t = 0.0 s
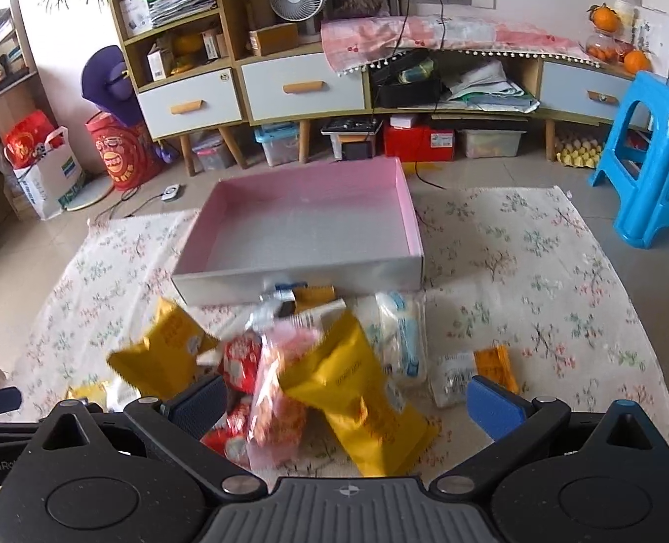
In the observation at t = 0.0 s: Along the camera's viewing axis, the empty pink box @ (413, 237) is 0.363 metres out.
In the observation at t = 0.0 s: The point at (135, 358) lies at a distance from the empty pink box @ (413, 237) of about 0.277 metres.
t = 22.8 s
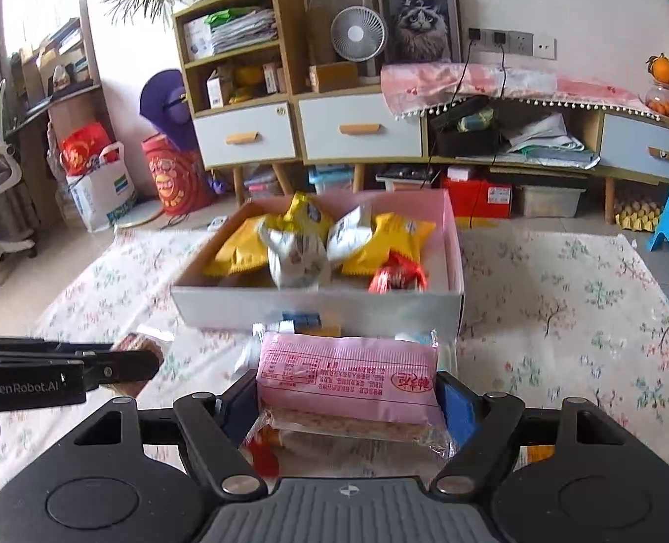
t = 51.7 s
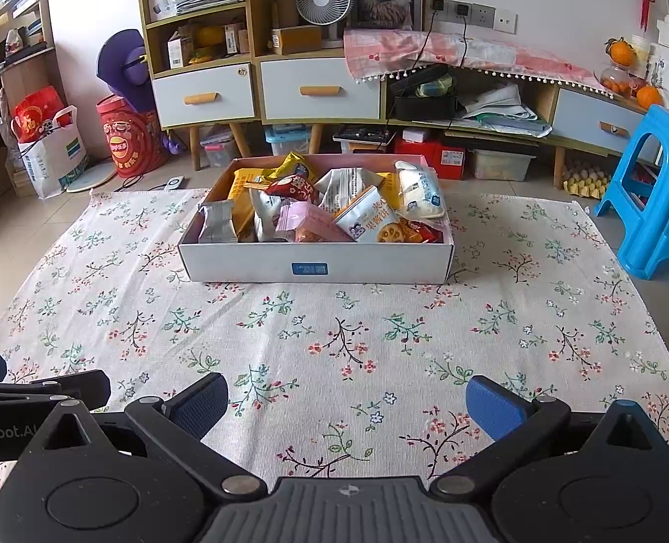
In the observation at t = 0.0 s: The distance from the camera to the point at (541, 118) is 0.968 metres.
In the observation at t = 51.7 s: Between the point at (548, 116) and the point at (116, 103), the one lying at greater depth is the point at (116, 103).
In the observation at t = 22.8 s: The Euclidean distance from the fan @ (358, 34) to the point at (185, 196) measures 0.915 metres.
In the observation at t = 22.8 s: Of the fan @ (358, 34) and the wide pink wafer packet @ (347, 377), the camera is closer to the wide pink wafer packet.
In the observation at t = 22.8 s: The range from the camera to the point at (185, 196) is 1.408 metres.
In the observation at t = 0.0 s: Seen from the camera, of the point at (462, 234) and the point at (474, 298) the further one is the point at (462, 234).
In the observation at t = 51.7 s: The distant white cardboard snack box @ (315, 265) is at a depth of 0.323 metres.
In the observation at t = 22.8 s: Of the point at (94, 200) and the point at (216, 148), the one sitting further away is the point at (94, 200).
